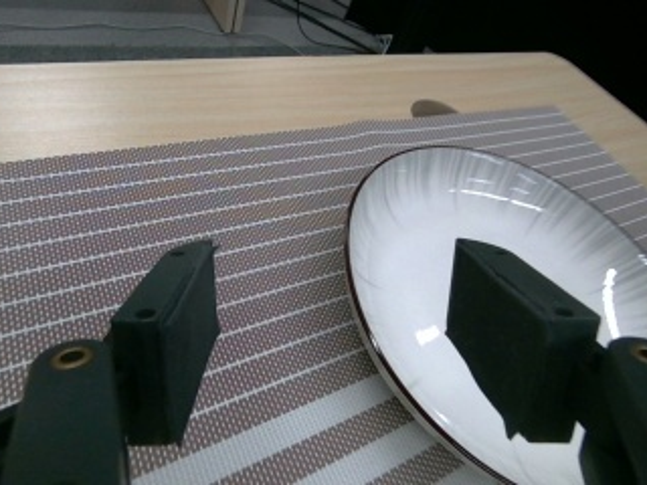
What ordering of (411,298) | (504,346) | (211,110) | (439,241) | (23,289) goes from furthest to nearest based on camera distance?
(211,110) > (439,241) > (411,298) > (23,289) > (504,346)

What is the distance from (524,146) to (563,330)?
31.6 centimetres

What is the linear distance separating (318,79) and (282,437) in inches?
9.83

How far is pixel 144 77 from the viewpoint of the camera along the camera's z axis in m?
0.264

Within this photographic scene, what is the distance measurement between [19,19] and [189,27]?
1.715 feet

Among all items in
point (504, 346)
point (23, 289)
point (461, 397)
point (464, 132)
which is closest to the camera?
point (504, 346)

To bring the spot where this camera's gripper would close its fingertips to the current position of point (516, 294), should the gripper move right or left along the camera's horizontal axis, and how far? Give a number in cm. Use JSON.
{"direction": "right", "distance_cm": 3.0}

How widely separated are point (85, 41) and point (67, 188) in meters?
1.414

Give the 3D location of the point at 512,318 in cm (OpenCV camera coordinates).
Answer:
(3.4, 1.4, 8.0)

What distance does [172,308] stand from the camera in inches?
2.88

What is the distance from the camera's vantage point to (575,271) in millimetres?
253

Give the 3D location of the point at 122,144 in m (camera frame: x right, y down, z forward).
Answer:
(-0.106, -0.052, 0.226)

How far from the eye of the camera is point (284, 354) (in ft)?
0.601

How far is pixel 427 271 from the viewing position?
0.760 feet

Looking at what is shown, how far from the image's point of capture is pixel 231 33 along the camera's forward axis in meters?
1.592

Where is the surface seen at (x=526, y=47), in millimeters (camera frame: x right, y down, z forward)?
(499, -481, 1101)

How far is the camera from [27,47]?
1225 millimetres

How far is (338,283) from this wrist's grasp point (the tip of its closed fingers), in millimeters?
101

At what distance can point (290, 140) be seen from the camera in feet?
0.882

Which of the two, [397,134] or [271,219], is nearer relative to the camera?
[271,219]

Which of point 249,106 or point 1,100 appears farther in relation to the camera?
point 249,106

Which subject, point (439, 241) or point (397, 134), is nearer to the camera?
point (439, 241)

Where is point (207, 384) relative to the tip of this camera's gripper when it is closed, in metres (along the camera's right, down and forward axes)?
(-0.048, 0.047, 0.052)

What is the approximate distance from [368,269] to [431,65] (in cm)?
25.9

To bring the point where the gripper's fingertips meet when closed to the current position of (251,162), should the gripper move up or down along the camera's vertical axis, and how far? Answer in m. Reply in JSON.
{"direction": "up", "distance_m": 0.053}

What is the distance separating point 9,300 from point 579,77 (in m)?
0.540

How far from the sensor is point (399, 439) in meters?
0.176
